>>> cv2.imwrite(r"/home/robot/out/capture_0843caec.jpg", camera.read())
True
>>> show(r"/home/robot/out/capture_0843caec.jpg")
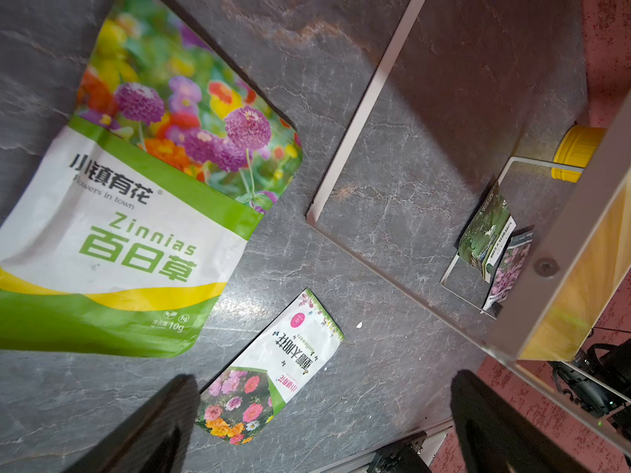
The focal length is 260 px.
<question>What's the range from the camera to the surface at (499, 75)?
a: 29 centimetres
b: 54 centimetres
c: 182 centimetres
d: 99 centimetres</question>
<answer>a: 29 centimetres</answer>
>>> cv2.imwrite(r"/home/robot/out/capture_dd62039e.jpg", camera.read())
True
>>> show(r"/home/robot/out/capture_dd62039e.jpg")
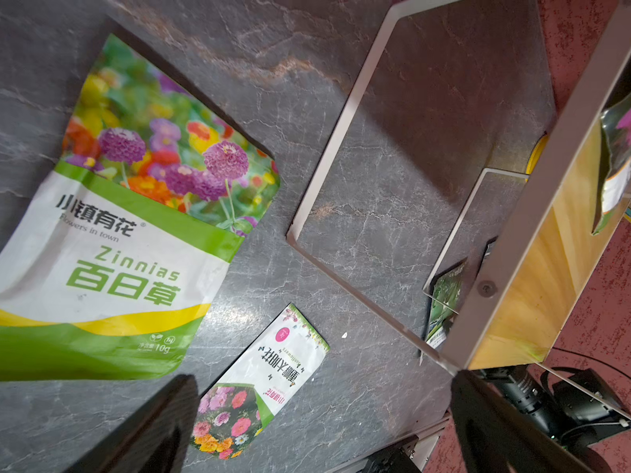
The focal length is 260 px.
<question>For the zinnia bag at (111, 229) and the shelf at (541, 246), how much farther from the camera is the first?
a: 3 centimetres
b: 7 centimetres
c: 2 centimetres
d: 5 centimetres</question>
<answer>a: 3 centimetres</answer>
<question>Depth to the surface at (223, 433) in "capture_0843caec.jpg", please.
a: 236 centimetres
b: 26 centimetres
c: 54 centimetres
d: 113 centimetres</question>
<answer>b: 26 centimetres</answer>
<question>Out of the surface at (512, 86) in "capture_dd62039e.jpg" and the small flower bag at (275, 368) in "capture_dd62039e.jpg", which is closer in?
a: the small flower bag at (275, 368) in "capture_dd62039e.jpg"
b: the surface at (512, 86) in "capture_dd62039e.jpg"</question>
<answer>a: the small flower bag at (275, 368) in "capture_dd62039e.jpg"</answer>
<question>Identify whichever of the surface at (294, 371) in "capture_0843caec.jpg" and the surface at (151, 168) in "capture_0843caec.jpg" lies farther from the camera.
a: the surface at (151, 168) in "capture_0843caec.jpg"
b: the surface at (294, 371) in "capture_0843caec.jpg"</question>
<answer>b: the surface at (294, 371) in "capture_0843caec.jpg"</answer>
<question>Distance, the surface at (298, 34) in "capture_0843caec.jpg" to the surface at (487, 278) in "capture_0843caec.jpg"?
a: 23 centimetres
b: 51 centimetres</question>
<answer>b: 51 centimetres</answer>
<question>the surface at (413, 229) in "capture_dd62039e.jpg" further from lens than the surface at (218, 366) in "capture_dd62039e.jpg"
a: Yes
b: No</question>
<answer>a: Yes</answer>
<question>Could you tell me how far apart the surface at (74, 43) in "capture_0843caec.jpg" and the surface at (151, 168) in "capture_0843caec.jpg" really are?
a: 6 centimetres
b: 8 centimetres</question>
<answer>a: 6 centimetres</answer>
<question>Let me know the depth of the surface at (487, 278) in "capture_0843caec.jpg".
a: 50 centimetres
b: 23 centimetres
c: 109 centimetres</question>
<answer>a: 50 centimetres</answer>
